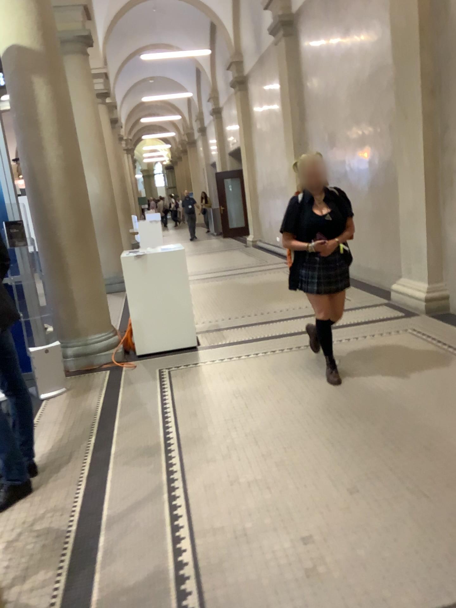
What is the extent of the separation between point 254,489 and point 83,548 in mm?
836

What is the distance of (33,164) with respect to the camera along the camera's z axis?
4.20 m

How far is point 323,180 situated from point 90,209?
231 cm

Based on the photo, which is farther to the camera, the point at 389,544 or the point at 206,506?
the point at 206,506

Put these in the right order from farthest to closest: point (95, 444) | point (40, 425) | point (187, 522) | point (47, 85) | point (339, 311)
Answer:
point (47, 85) → point (339, 311) → point (40, 425) → point (95, 444) → point (187, 522)

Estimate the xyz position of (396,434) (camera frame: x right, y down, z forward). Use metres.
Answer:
(0.96, 0.75, 2.86)

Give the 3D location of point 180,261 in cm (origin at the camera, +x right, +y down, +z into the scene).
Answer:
(-46, -39, 478)

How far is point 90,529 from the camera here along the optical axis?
92.0 inches

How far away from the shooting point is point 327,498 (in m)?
2.36

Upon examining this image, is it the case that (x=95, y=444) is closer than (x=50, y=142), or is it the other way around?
(x=95, y=444)

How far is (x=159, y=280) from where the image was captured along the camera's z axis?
4.72m

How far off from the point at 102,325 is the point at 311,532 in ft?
10.7

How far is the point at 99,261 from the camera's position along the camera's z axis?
4.86 m

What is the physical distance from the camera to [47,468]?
2.94 metres

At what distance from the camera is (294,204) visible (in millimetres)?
3652

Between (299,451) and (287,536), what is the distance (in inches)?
27.3

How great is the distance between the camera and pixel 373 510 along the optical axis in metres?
2.24

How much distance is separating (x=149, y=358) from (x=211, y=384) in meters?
1.05

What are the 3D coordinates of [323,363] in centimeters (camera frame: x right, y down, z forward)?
(78, 51, 416)

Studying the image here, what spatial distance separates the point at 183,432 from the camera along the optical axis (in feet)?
10.5

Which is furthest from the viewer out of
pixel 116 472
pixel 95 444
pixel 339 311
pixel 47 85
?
pixel 47 85

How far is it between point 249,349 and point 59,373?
5.59 ft

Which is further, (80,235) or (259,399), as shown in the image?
(80,235)
